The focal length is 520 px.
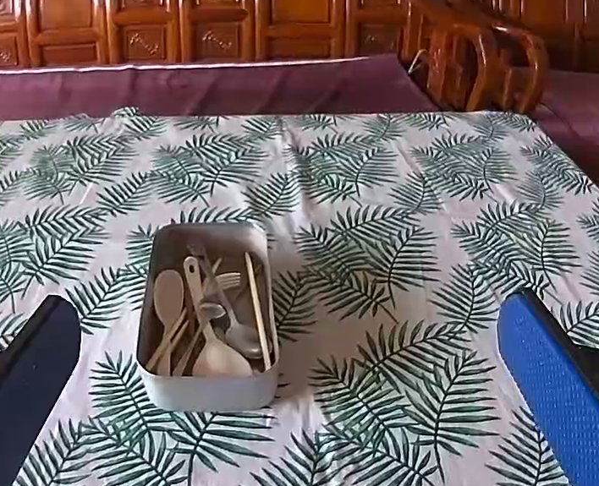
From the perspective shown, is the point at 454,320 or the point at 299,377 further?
the point at 454,320

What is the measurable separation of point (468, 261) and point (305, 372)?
0.26 meters

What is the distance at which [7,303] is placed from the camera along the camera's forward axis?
51.5 centimetres

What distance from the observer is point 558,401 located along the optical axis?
0.09 meters

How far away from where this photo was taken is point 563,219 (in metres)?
0.69

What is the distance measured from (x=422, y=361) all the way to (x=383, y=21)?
122.0 centimetres

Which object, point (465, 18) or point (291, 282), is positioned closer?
point (291, 282)

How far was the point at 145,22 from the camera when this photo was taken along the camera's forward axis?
136.4 cm

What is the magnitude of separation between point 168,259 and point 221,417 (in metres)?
0.20

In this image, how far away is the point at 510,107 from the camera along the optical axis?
1.08m

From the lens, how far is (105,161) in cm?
75.8

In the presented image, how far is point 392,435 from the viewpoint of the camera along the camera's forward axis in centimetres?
43.3

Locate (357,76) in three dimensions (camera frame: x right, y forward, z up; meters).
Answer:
(0.159, 1.350, 0.447)

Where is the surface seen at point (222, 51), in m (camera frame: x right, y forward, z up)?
(-0.227, 1.429, 0.551)

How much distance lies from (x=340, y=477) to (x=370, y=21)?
4.418 feet

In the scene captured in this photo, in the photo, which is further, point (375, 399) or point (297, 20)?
point (297, 20)

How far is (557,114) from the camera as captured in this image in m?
1.17

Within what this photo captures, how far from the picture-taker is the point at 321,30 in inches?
56.30

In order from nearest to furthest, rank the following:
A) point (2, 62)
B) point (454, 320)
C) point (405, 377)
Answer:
point (405, 377), point (454, 320), point (2, 62)

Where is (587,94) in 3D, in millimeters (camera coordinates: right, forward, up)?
(856, 1323, 405)

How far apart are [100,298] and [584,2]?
1.72 m

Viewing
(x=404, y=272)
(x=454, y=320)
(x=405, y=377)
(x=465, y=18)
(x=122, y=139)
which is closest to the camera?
(x=405, y=377)

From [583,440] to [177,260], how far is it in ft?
1.74
